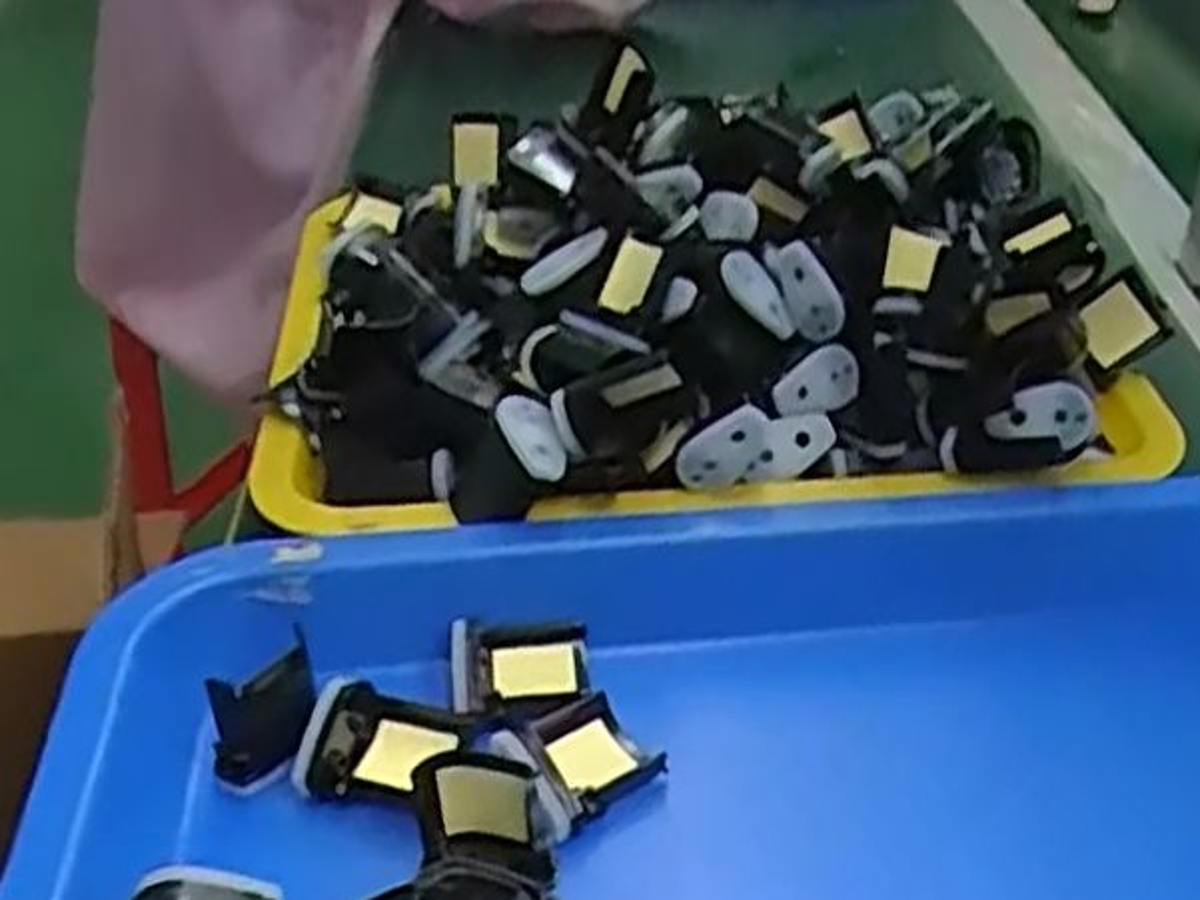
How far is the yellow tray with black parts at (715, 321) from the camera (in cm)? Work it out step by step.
Endpoints: (269, 380), (1166, 321)
True size: about 34.5 cm
Size in the image = sqrt((1166 - 269)^2 + (380 - 321)^2) = 899 px
Focal length: about 1390 px
Depth = focal length * true size / size in the image = 1390 * 34.5 / 899 = 53.3 cm
